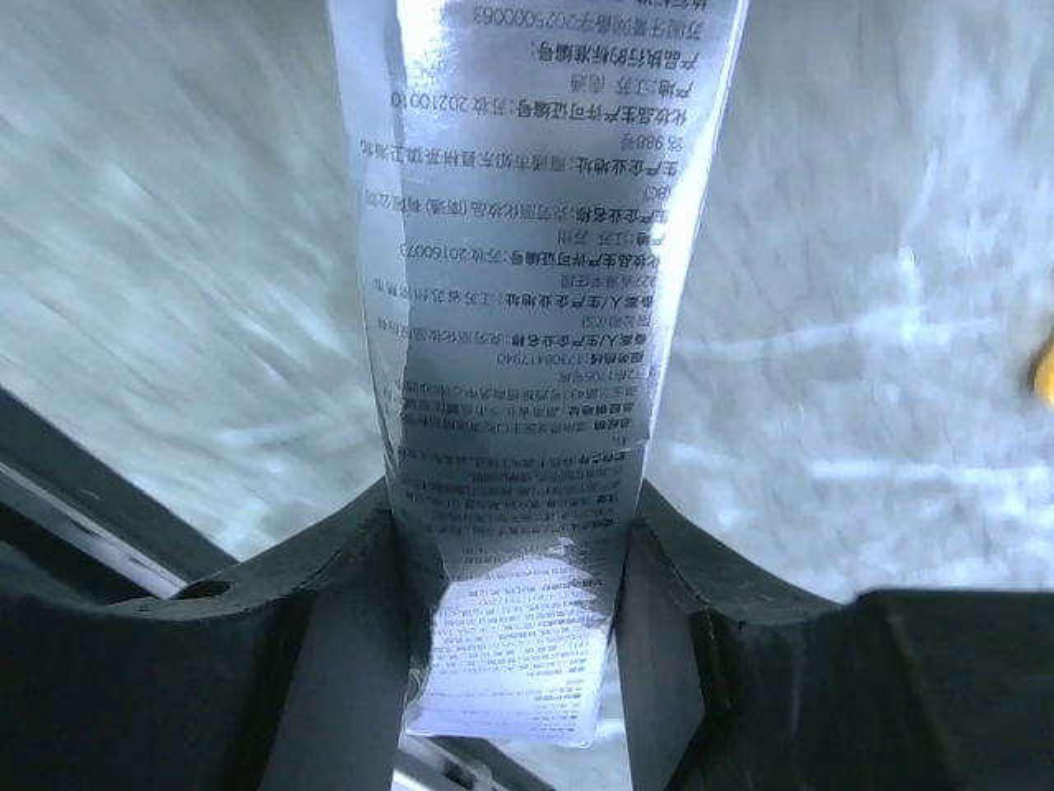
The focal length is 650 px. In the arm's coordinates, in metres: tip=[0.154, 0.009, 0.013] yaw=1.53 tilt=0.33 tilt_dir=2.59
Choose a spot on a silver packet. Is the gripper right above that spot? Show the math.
Silver packet: at (532, 139)
Going straight down, the gripper lands at: (516, 472)
Offset right in the picture ~ 0.000 m
Offset up in the picture ~ 0.080 m
Picture right, in the arm's axes = (cos(yaw), sin(yaw)) = (cos(1.53), sin(1.53)) = (0.041, 0.999)
Picture up, in the arm's axes = (-sin(yaw), cos(yaw)) = (-0.999, 0.041)
Move = offset right * picture right + offset up * picture up = 0.000 * (0.041, 0.999) + 0.080 * (-0.999, 0.041) = (-0.080, 0.003) m
Target = tip + move = (0.154, 0.009) + (-0.080, 0.003) = (0.074, 0.012) m
Length of the move = sqrt((-0.080)**2 + 0.003**2) = 0.080 m
Lined up (within 0.02 m)? 0.080 >= 0.02, so no
